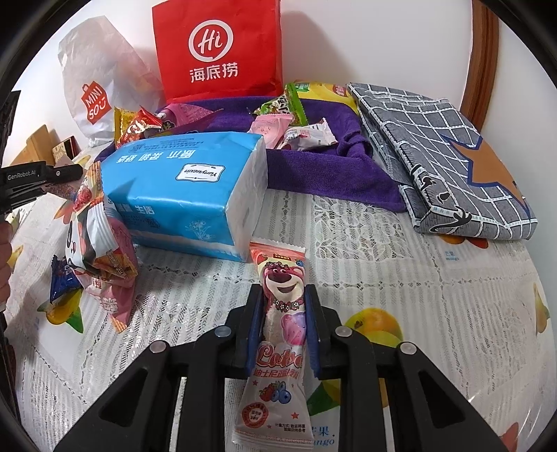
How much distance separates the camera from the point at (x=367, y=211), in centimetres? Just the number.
17.6
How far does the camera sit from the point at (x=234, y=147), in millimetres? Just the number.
130
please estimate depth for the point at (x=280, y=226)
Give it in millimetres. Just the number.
164
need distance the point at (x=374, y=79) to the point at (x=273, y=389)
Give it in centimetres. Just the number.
54.0
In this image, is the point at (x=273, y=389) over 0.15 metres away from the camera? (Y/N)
N.
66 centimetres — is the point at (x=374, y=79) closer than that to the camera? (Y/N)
Y.
